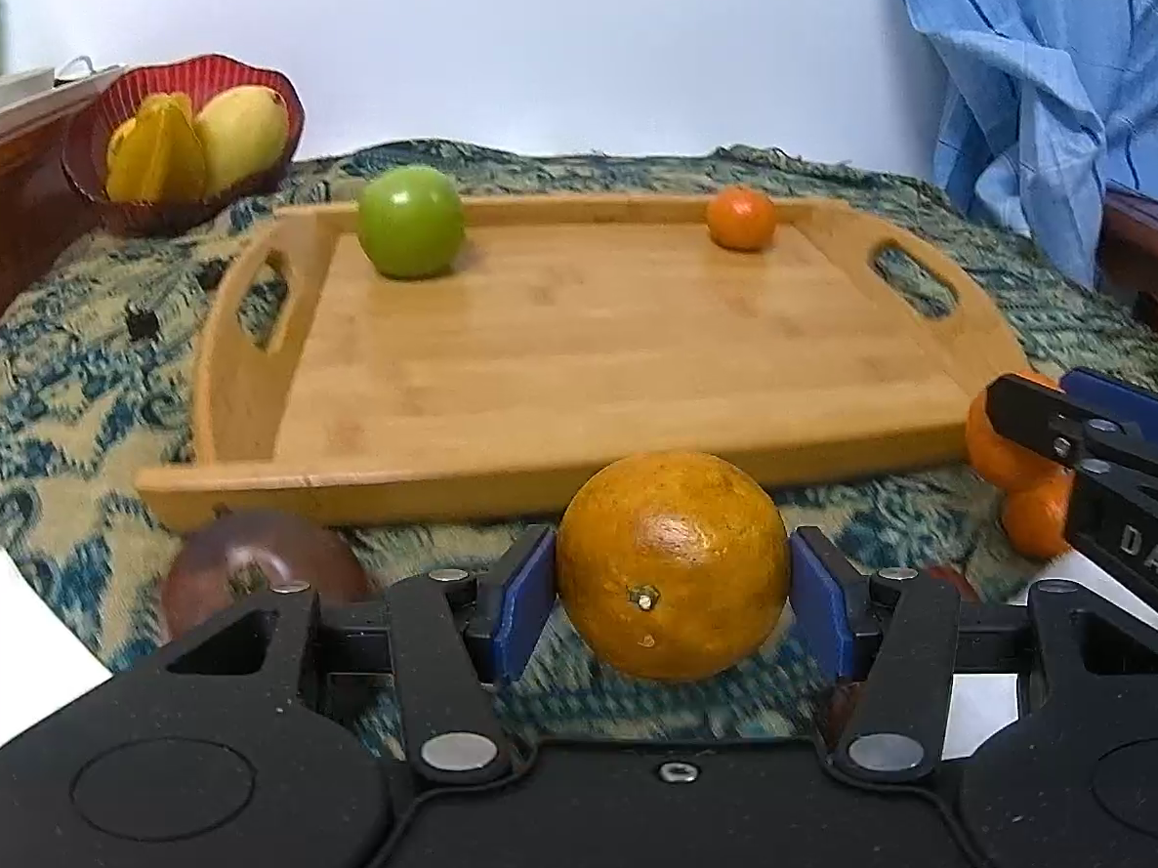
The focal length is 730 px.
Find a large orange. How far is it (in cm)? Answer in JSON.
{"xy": [672, 549], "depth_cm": 12.8}
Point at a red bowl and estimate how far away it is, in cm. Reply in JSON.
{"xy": [200, 77], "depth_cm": 54.3}
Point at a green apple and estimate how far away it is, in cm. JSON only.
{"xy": [412, 214], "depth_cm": 34.6}
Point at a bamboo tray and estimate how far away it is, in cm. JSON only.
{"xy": [585, 333], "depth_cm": 33.9}
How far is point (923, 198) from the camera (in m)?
0.68
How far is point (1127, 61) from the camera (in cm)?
75.0
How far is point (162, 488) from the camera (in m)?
0.19
